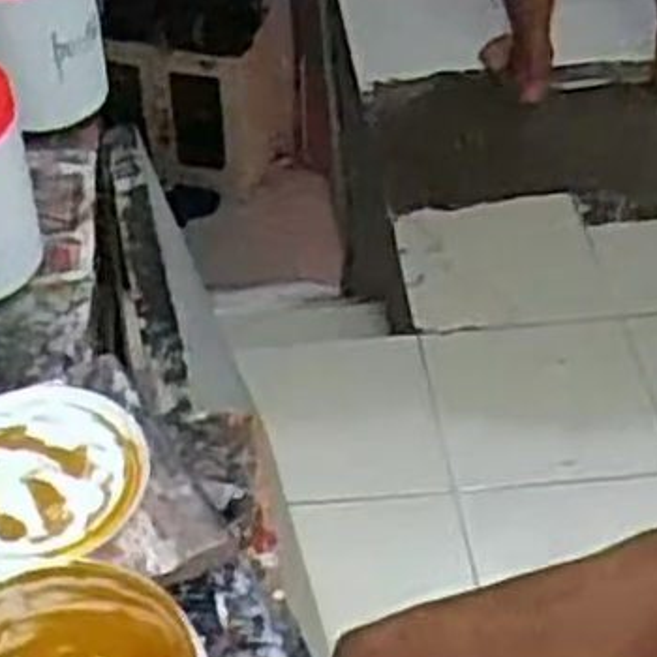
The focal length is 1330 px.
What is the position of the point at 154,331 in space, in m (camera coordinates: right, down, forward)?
(-0.160, 0.003, 1.213)

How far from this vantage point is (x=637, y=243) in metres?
2.105

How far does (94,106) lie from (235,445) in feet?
1.212

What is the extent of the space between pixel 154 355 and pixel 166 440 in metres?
0.427

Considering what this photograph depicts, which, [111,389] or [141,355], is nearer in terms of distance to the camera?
[111,389]

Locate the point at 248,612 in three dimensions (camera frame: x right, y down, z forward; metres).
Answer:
(-0.043, 0.153, 0.708)

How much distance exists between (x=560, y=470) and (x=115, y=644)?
125.3 cm

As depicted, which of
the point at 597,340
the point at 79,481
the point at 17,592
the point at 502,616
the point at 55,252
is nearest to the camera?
the point at 502,616

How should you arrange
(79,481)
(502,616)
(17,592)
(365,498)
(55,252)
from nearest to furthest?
(502,616) → (17,592) → (79,481) → (55,252) → (365,498)

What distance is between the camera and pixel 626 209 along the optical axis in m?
2.184

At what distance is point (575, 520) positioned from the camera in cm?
182.6

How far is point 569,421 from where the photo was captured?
1883 mm

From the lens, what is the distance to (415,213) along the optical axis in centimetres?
219.0

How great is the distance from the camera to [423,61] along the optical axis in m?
2.508

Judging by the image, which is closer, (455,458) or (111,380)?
(111,380)

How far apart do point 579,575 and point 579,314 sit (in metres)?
1.681

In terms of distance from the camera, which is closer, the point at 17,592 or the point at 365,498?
the point at 17,592

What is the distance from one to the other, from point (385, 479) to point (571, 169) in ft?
2.412

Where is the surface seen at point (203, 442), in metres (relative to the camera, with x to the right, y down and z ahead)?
(-0.074, 0.068, 0.787)

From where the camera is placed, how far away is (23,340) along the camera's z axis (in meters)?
0.870

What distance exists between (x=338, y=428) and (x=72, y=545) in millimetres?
1131

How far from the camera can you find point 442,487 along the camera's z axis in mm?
1786

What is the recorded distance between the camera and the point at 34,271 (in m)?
0.910
